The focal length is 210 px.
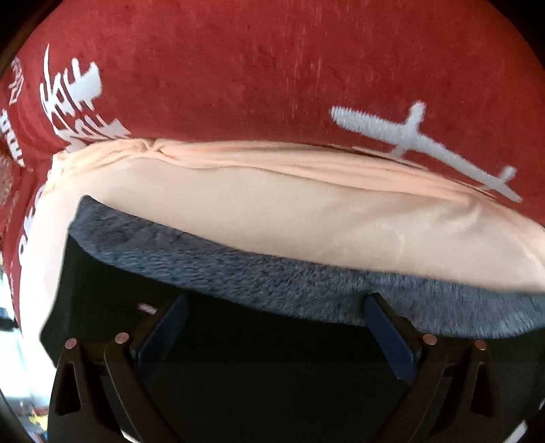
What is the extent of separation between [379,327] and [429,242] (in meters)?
0.068

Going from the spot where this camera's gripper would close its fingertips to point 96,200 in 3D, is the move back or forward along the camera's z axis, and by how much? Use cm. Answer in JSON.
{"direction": "forward", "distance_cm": 3.3}

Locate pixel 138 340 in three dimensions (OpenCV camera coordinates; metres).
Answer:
(-0.057, 0.045, 0.066)

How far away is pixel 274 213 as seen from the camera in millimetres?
131

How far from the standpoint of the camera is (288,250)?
126 millimetres

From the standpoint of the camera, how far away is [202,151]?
0.456 ft

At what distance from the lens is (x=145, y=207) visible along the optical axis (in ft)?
0.495

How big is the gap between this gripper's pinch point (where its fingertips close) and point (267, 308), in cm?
2.0

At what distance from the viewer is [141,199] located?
6.03 inches

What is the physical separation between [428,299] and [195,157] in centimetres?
20.4

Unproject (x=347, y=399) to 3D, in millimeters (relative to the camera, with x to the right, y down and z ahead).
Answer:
(48, 109, 98)

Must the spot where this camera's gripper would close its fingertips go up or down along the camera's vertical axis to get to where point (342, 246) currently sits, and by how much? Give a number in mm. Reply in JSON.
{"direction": "up", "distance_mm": 26}

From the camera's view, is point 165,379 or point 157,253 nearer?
point 165,379

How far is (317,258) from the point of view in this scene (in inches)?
4.88

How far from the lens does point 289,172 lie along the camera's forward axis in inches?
5.06

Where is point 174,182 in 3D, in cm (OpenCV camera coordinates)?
(-7.9, -4.0, 14.9)

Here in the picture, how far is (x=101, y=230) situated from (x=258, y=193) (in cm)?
15.7

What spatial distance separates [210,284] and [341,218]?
0.101m

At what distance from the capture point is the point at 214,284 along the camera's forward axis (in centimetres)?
14.4

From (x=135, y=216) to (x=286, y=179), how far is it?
132 mm

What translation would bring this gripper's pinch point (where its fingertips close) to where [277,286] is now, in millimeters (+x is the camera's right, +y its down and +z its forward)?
(3, 2, 11)

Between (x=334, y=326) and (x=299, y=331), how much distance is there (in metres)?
0.024

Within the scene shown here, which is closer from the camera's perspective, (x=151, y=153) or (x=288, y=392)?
(x=288, y=392)

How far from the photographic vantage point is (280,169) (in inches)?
5.09
